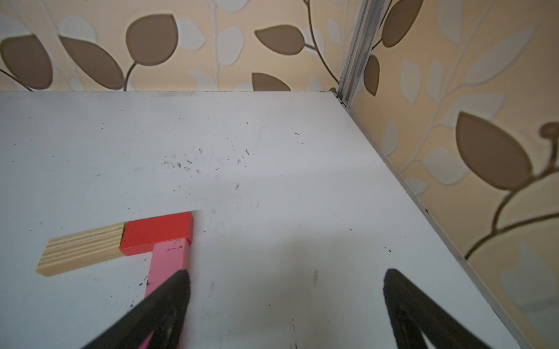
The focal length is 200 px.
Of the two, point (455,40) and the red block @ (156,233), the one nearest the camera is the red block @ (156,233).
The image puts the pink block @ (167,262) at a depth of nineteen centimetres.
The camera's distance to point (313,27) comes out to forty-four centimetres.
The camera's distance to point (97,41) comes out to thirty-seven centimetres.
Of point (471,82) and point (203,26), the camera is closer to point (471,82).
